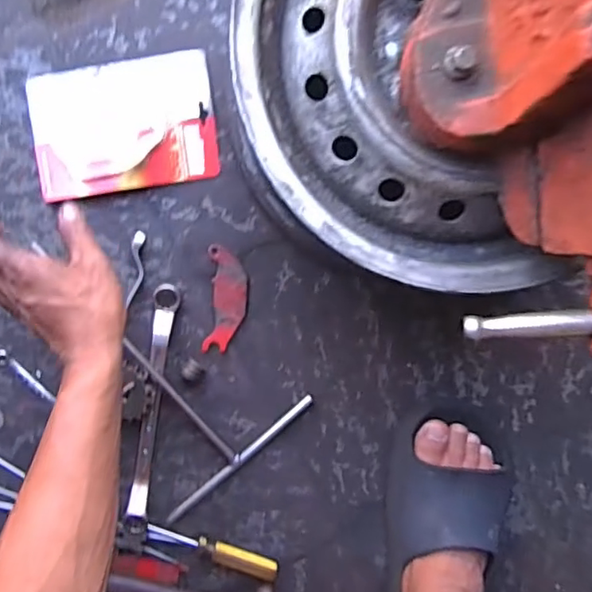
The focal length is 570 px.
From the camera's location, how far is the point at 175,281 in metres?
0.558

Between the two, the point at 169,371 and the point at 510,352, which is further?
the point at 510,352

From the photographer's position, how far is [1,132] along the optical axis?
51.8 centimetres

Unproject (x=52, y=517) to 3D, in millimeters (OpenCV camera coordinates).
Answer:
(-163, 149, 355)

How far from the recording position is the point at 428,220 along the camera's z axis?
458 millimetres

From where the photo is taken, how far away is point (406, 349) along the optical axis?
598 mm

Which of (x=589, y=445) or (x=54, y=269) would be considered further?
(x=589, y=445)

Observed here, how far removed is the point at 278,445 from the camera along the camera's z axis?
0.587 metres

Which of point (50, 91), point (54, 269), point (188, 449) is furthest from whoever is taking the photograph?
point (188, 449)

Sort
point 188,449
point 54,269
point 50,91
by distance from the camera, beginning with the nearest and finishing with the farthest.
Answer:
point 54,269 < point 50,91 < point 188,449

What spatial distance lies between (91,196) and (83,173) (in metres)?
0.023

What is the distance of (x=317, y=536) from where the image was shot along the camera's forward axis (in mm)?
597

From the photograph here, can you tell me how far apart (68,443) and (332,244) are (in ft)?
0.781

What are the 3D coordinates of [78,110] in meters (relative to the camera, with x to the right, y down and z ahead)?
(-0.206, -0.176, 0.524)

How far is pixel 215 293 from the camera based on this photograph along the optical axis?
0.559m

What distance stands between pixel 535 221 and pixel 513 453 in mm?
311

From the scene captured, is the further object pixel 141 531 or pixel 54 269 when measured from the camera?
pixel 141 531

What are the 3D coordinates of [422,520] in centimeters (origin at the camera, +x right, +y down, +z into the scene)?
(12.1, 22.0, 56.8)

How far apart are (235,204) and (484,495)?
0.372m

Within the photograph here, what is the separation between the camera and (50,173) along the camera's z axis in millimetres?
520

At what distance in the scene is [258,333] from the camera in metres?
0.574

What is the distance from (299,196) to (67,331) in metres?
0.197

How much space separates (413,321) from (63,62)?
423 millimetres
